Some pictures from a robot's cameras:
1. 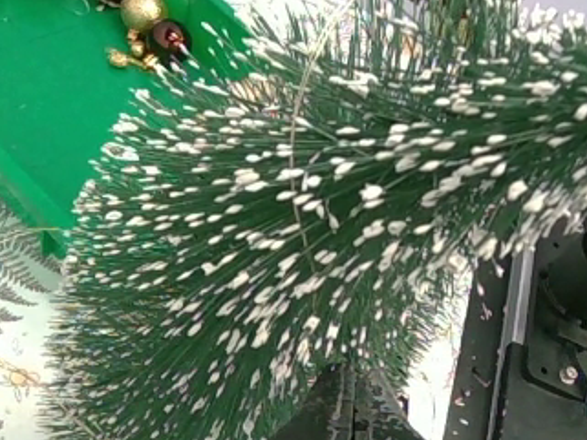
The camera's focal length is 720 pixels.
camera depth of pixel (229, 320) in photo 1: 0.16 m
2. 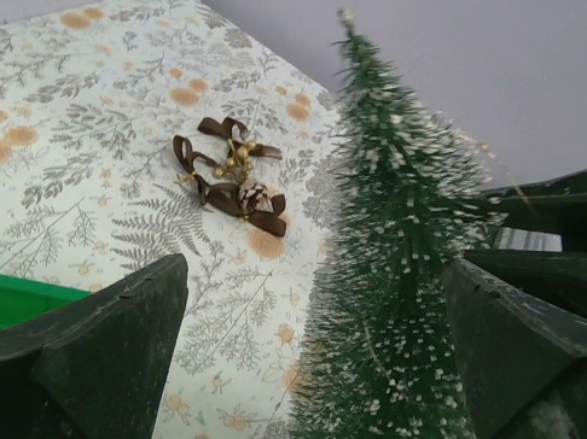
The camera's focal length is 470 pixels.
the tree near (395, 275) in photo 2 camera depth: 0.18 m
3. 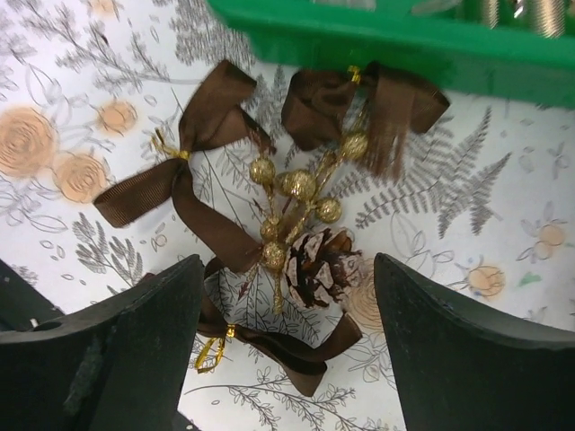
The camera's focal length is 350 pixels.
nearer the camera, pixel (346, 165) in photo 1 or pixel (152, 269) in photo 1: pixel (346, 165) in photo 1
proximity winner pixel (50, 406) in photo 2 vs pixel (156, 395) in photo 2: pixel (50, 406) in photo 2
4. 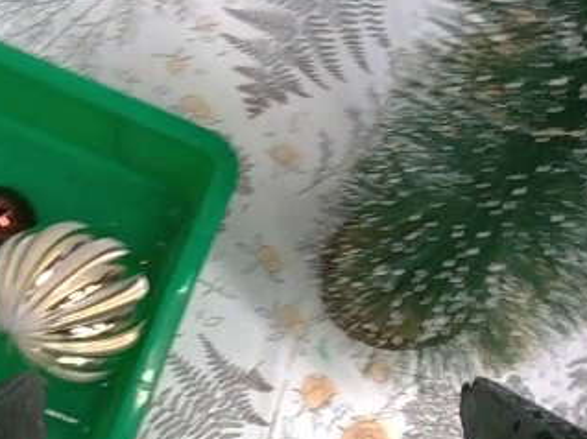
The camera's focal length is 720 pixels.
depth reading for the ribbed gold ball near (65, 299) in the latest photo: 0.30 m
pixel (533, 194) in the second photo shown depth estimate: 0.17 m
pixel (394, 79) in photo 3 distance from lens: 0.17 m
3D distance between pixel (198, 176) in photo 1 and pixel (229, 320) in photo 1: 0.03 m
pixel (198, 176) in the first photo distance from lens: 0.16 m
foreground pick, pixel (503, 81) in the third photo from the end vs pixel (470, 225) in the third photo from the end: pixel (470, 225) in the third photo from the end
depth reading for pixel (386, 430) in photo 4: 0.39 m
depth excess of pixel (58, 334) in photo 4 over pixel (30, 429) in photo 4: 0.16 m
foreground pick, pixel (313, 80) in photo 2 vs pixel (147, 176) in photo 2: pixel (147, 176) in photo 2
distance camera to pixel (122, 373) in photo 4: 0.33 m
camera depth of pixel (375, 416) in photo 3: 0.18 m
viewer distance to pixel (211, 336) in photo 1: 0.17 m
